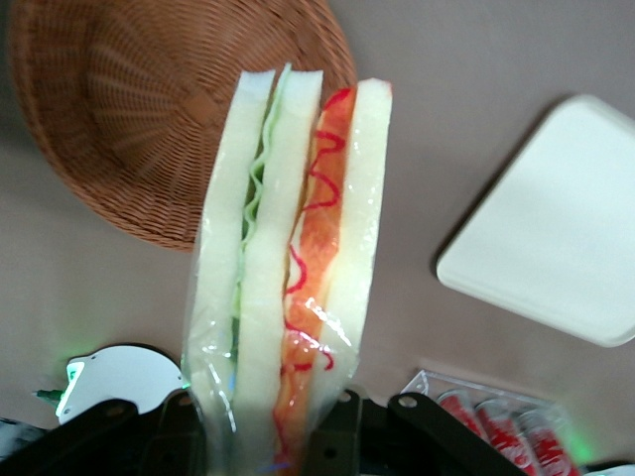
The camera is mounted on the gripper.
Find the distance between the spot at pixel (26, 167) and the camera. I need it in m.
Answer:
0.410
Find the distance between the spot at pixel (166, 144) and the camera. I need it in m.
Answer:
0.393
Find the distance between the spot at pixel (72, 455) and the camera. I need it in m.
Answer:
0.091
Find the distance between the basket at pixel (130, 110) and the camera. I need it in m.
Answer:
0.375
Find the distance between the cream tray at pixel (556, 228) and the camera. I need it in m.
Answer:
0.486
